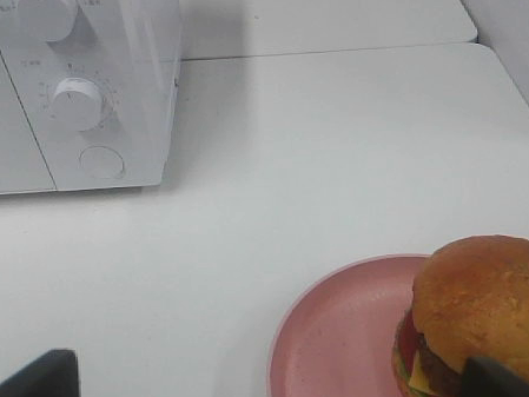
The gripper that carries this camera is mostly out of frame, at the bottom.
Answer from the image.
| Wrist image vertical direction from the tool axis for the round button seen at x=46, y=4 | up |
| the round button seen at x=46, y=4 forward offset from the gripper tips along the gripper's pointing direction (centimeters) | 31.5 |
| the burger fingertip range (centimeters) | 24.0 |
